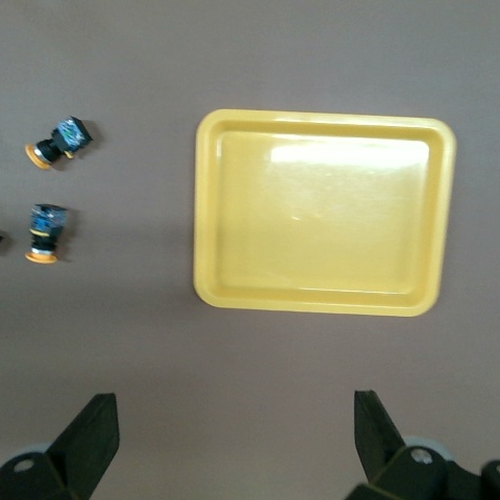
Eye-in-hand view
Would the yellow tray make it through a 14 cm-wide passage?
no

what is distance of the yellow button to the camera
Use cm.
52.7 cm

